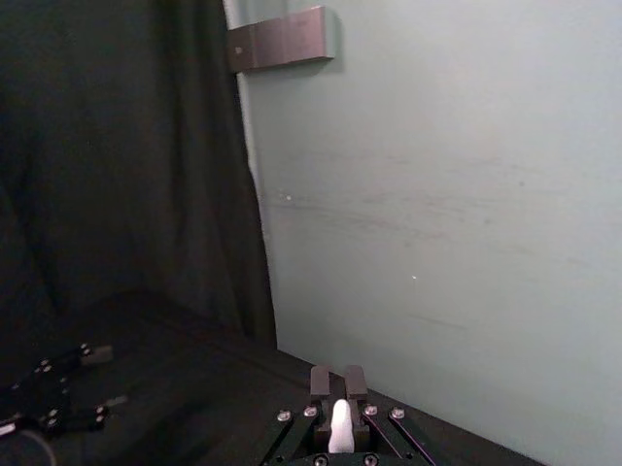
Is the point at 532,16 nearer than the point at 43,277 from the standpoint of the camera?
Yes

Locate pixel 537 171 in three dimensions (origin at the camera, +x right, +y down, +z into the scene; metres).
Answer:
(0.363, -0.100, 0.606)

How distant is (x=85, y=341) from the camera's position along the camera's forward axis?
0.725 meters

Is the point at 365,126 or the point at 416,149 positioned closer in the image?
the point at 416,149

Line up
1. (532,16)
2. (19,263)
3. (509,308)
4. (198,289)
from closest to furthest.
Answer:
(532,16), (509,308), (19,263), (198,289)

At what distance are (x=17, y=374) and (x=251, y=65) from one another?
73.7 centimetres

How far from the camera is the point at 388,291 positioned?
0.846 m

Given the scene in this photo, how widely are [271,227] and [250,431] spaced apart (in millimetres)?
584

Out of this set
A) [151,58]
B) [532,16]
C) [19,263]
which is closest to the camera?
[532,16]

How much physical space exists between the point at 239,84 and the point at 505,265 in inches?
27.42

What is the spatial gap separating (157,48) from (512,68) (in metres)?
0.694

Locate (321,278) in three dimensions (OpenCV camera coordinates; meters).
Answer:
(0.027, 0.111, 0.955)

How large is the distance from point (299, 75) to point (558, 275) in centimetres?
62.4

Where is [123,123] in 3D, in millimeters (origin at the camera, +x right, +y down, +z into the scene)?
(-401, -237, 817)

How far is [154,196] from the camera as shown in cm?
89.2

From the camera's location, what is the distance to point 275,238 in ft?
3.316

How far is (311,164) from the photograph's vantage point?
86.9 centimetres

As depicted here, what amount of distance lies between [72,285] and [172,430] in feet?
1.658

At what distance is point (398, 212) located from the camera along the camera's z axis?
30.43 inches

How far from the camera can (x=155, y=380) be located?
1.967 feet

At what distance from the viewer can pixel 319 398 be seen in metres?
0.144

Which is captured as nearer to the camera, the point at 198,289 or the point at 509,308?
the point at 509,308

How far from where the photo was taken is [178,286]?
3.215 feet
